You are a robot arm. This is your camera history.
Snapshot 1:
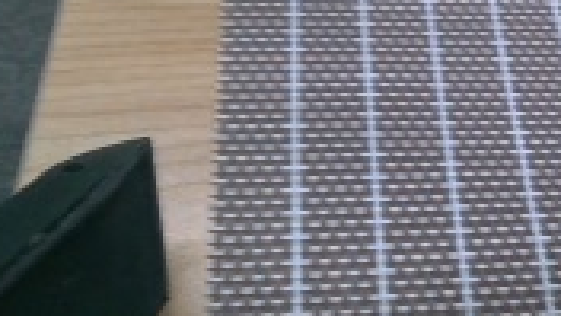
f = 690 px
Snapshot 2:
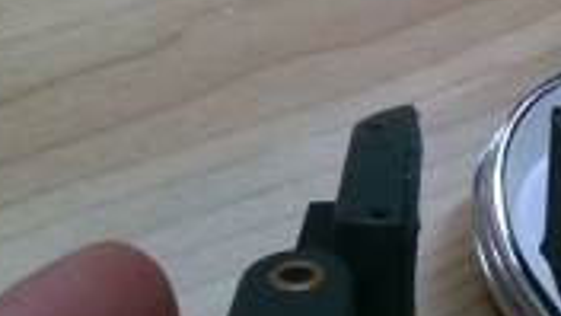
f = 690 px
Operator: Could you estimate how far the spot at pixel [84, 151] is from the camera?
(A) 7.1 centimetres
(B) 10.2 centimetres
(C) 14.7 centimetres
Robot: C
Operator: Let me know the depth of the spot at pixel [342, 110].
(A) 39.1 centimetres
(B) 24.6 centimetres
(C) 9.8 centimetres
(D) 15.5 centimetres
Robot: D
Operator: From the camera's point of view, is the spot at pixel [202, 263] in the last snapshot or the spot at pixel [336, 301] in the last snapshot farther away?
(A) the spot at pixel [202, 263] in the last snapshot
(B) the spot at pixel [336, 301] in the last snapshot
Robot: A
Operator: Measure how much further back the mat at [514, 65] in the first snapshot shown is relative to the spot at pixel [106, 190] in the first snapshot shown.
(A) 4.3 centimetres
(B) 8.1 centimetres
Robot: A
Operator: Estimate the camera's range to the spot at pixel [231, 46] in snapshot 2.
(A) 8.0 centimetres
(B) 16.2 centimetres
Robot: B
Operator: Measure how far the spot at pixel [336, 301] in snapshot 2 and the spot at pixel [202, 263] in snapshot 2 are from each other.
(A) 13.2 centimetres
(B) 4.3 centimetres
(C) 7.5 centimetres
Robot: C
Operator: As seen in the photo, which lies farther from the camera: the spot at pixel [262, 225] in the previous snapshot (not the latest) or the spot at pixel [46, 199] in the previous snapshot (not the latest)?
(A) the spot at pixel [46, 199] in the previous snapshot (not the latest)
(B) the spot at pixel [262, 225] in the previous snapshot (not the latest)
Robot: B
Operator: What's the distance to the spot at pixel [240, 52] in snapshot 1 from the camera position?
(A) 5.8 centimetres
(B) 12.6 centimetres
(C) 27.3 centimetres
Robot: B
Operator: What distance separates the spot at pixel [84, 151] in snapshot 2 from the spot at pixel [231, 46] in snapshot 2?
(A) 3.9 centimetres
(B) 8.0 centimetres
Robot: A
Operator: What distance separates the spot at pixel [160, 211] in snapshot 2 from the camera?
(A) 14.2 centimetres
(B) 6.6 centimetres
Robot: A
